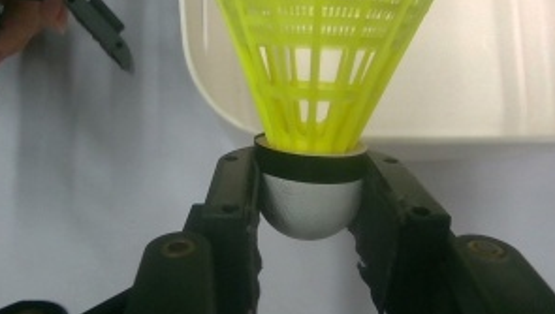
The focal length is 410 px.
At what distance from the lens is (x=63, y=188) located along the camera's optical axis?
276mm

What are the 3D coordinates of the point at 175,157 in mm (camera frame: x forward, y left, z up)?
(284, 71, 0)

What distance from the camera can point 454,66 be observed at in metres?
0.301

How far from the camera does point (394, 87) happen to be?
0.974 feet

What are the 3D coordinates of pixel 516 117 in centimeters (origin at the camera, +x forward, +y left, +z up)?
(29.9, -17.3, 2.9)

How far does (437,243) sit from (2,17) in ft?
0.835

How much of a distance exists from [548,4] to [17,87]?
0.391 m

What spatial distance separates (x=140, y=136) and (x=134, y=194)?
0.134 feet

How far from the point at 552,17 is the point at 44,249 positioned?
1.314 feet

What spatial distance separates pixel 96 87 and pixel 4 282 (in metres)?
0.146

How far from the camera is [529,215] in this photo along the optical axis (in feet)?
0.969

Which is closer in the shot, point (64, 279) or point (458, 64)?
point (64, 279)

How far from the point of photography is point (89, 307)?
0.269 m

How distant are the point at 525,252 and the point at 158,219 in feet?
0.850

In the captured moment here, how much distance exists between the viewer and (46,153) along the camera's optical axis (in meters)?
0.278

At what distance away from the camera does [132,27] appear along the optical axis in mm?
291

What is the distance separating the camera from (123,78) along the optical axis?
0.287m

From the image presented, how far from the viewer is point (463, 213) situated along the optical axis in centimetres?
29.3

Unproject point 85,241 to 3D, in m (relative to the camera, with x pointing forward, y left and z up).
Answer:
(0.273, 0.131, -0.058)

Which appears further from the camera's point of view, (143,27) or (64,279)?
(143,27)
